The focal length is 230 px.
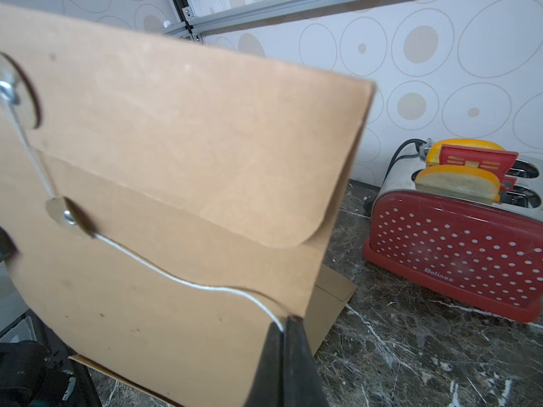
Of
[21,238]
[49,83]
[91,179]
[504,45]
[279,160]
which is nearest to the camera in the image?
[279,160]

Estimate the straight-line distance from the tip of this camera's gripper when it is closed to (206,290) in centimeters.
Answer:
3.9

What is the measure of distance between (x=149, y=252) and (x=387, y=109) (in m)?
0.57

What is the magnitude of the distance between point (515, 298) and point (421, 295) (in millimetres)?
129

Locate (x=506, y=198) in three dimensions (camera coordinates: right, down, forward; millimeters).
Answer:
(320, -7, 289)

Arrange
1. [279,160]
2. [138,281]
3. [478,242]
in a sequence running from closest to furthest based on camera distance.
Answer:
1. [279,160]
2. [138,281]
3. [478,242]

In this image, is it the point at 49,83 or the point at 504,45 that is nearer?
the point at 49,83

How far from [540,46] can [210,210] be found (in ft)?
1.74

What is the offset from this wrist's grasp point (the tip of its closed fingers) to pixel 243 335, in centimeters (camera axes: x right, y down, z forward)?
(-1.9, 0.8, 1.3)

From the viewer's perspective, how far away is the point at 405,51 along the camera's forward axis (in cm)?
42.6

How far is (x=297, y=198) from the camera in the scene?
6.0 cm

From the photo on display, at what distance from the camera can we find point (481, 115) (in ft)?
1.33

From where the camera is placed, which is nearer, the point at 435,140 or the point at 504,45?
the point at 504,45

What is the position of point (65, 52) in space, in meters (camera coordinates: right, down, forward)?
(-0.059, -0.040, 0.069)

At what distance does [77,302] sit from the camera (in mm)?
178

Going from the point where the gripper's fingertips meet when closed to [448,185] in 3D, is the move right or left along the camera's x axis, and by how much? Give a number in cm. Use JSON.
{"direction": "right", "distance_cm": 25.1}

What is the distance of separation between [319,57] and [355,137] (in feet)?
1.97

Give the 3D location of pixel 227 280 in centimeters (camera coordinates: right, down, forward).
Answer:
(-1.7, 2.9, 9.3)

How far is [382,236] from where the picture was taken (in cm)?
41.2

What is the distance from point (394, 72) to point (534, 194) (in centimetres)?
31.7

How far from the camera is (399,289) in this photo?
0.43 meters

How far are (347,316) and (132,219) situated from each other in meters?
0.43

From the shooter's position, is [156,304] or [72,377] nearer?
[156,304]

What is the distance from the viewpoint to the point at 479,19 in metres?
0.34

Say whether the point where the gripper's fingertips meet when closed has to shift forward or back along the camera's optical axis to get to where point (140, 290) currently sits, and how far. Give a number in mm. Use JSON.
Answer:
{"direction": "forward", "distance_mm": 35}

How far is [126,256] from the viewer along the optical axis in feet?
0.39

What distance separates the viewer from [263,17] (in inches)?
21.40
